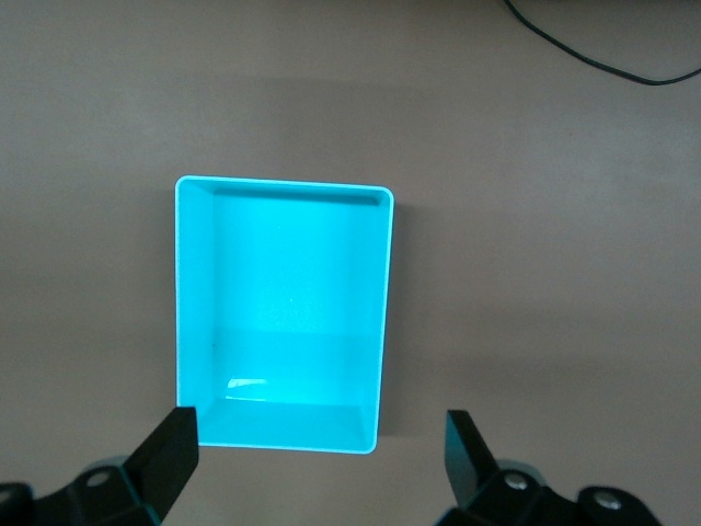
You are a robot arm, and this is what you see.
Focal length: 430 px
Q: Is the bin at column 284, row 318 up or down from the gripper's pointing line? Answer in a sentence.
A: In the gripper's frame, pointing straight at the bin at column 284, row 318 requires the gripper to move down.
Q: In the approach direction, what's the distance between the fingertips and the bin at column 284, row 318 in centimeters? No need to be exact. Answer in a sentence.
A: For the fingertips to be even with the bin at column 284, row 318, the arm must advance 39 centimetres.
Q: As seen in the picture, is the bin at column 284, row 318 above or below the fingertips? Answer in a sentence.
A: In the picture, the bin at column 284, row 318 is above the fingertips.
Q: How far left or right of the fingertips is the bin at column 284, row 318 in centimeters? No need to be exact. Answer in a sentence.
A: The off-center distance of the bin at column 284, row 318 from the gripper centerline is 8 centimetres to the left.
